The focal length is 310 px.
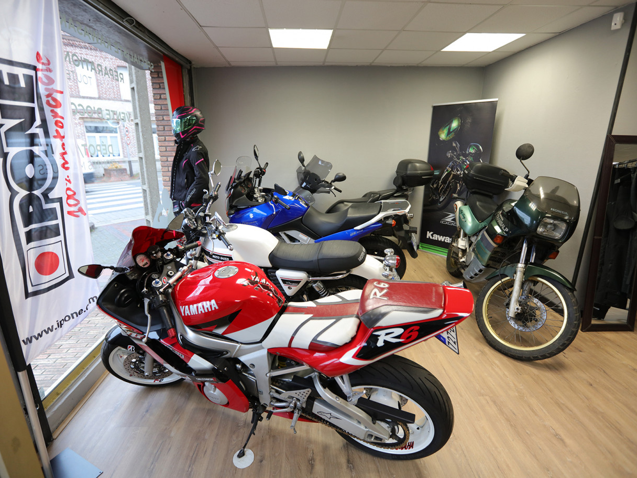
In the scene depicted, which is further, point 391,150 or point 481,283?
point 391,150

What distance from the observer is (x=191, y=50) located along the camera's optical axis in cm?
320

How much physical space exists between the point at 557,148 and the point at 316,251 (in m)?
2.48

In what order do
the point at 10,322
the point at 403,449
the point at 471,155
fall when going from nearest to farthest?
the point at 10,322
the point at 403,449
the point at 471,155

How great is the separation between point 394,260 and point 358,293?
258 millimetres

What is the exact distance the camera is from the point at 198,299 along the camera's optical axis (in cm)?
118

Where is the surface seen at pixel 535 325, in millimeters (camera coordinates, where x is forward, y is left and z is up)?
(2098, -1444, -579)

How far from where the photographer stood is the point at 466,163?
3.87 metres

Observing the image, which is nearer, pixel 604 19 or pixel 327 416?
pixel 327 416

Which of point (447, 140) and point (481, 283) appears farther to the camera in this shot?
point (447, 140)

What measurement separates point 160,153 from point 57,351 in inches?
105

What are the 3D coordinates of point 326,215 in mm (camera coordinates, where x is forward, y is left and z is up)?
(2887, -73, 222)

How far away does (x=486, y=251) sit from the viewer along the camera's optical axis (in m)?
2.30

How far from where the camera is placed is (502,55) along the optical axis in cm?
351

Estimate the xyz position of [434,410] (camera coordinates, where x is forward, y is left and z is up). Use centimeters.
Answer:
(115, -42, -63)

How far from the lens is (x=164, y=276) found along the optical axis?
44.7 inches

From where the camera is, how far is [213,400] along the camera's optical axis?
1.35 m

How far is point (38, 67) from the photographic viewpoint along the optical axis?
1.16m

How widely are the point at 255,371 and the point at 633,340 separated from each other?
2.76 metres

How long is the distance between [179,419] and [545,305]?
92.8 inches

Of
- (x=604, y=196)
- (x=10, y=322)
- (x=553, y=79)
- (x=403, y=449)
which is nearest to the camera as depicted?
(x=10, y=322)

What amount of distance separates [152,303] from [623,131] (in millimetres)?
3260

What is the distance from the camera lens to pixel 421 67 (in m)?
4.00
